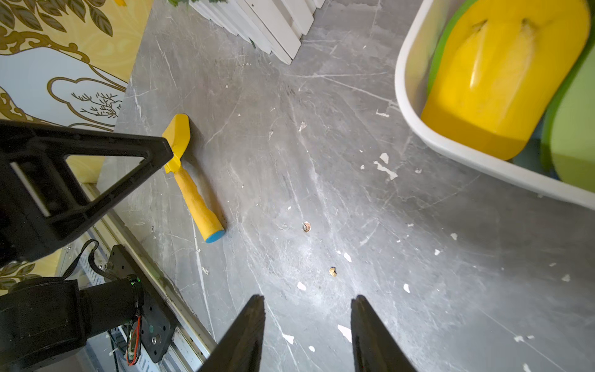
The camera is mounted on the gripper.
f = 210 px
<question>I want to add a text label beside the whole shovel located at (189, 184) on its side away from the gripper. Should it go to the right or left of the whole shovel located at (189, 184)? Format: JSON</question>
<answer>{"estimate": "left"}</answer>
<question>If the camera swivels sideways, in which direction, left or right, does the storage box located at (403, 90) get centred before it is lost? Format: JSON</question>
<answer>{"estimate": "right"}</answer>
<question>Is the gripper's horizontal pixel coordinate larger or smaller than the whole shovel located at (189, 184)'s, when x is measured from the right edge of the camera image? Format: JSON</question>
<answer>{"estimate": "smaller"}</answer>
